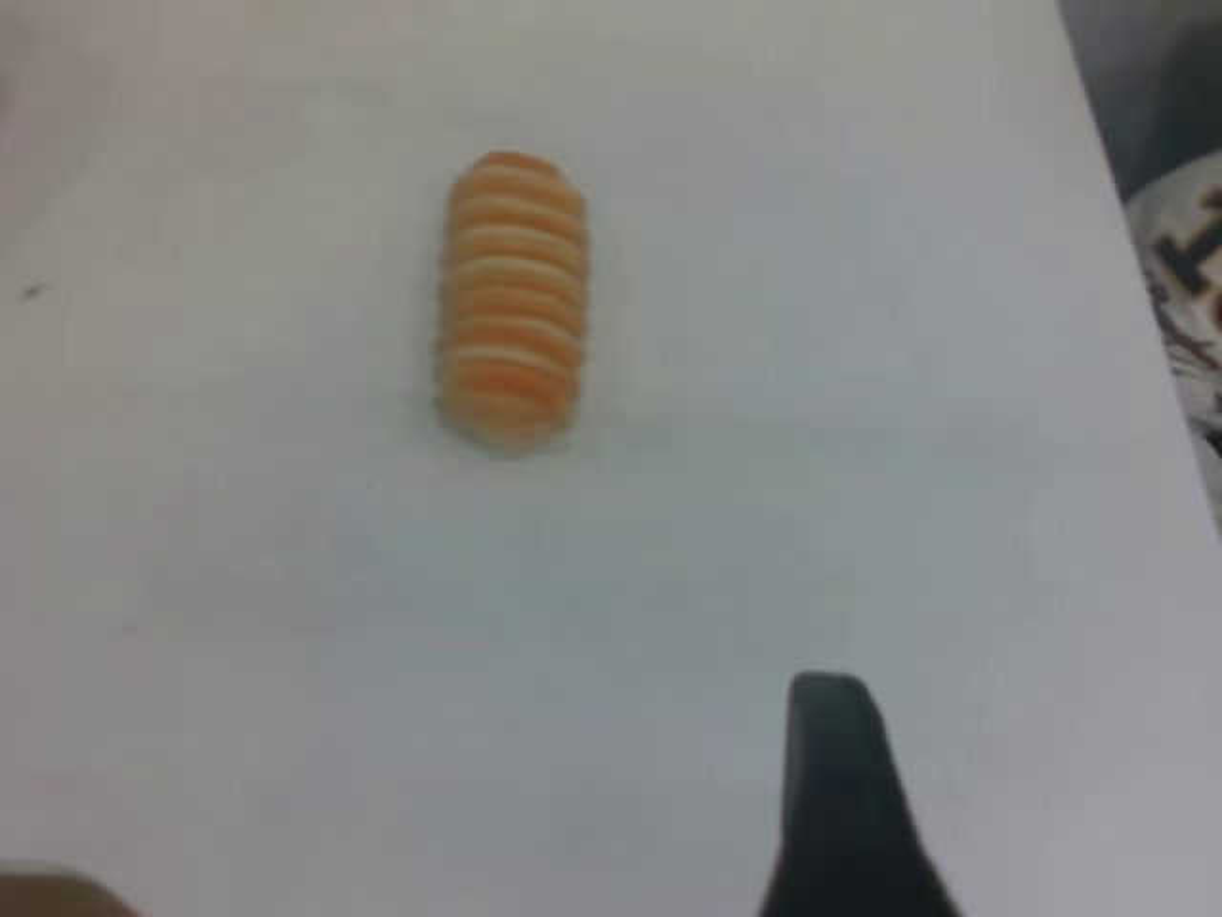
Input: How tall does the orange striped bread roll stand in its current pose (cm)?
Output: 4.4cm
